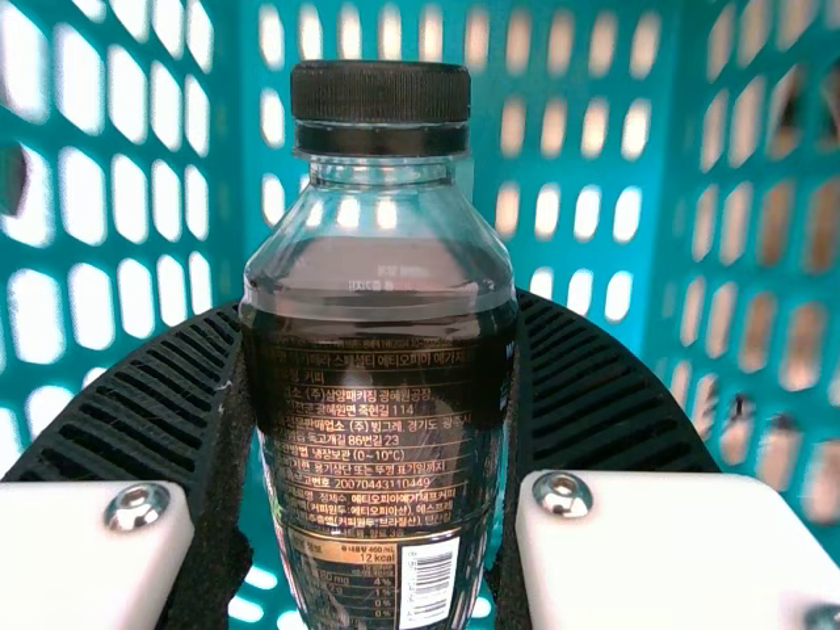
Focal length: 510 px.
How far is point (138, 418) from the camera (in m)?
0.090
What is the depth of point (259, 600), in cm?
24.4
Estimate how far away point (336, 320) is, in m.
0.096
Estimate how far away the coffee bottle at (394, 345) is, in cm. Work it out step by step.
Real size ~ 5.7 cm
Opposite edges: (246, 345), (516, 345)
Apparent size = 516 - 246 = 270 px
Distance from the camera = focal length * real size / apparent size = 510 * 5.7 / 270 = 10.8 cm
